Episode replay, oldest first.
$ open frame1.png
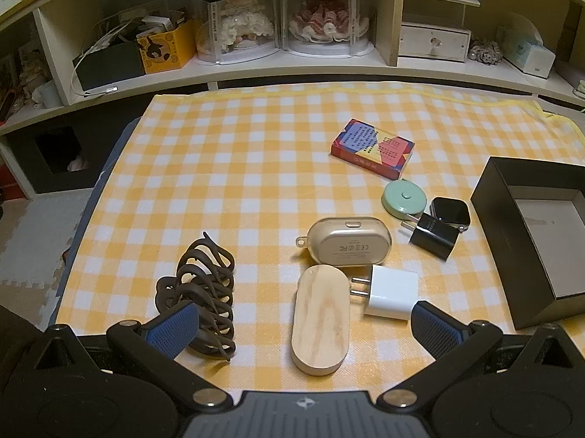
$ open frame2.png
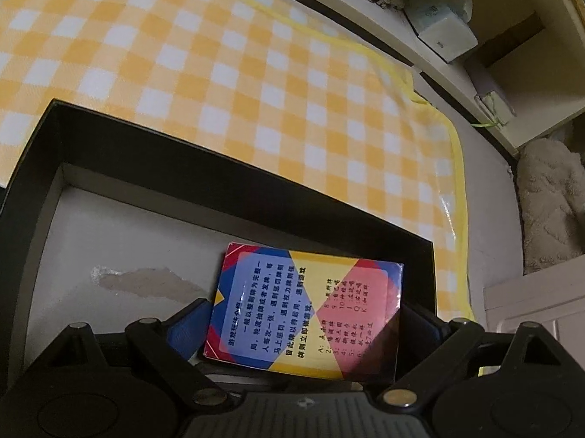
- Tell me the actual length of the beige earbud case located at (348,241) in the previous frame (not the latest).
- Approx. 8.8cm
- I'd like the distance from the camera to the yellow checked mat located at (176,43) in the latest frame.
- Approx. 17.9cm
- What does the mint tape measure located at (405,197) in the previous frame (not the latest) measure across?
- Approx. 4.9cm
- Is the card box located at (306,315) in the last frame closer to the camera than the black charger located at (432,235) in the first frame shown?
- Yes
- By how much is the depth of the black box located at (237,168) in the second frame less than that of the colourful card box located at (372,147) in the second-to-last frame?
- 24.8cm
